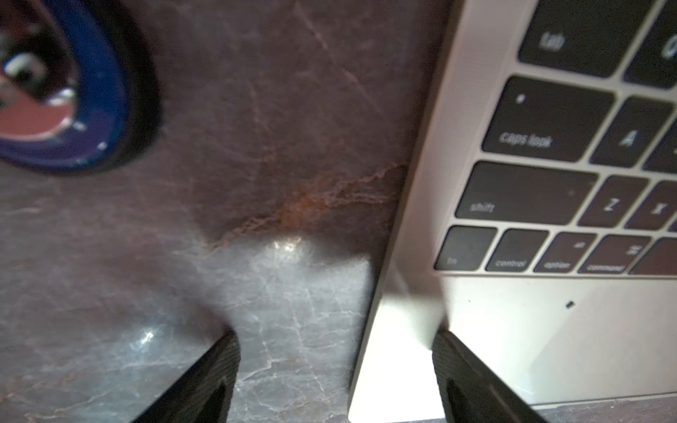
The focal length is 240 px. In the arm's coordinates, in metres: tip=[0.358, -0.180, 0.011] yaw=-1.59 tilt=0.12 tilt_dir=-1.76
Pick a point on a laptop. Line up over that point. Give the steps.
Laptop: at (532, 256)
Going straight down, the gripper lands at: (335, 332)
Gap right in the picture: about 0.065 m
Gap up in the picture: about 0.038 m
Picture right, in the arm's axes = (cos(yaw), sin(yaw)) = (cos(-1.59), sin(-1.59)) = (-0.019, -1.000)
Picture up, in the arm's axes = (-sin(yaw), cos(yaw)) = (1.000, -0.019)
Move = gap right * picture right + gap up * picture up = 0.065 * (-0.019, -1.000) + 0.038 * (1.000, -0.019) = (0.037, -0.066) m
Goal = tip + move = (0.358, -0.180) + (0.037, -0.066) = (0.395, -0.246) m
Length of the move = sqrt(0.037^2 + (-0.066)^2) = 0.076 m
Already lined up (within 0.02 m)? 0.076 >= 0.02, so no
